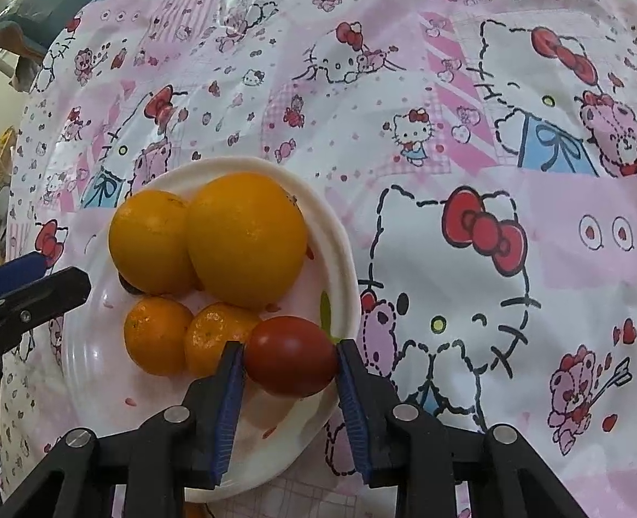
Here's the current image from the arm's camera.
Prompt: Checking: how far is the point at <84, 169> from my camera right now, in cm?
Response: 25.5

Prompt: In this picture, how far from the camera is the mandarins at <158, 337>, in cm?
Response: 15.2

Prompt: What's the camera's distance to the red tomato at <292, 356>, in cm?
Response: 10.2

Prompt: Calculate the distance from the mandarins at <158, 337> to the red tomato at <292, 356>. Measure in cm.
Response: 8.8

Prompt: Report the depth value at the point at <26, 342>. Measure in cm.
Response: 20.4

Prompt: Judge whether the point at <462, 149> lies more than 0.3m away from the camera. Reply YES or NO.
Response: NO

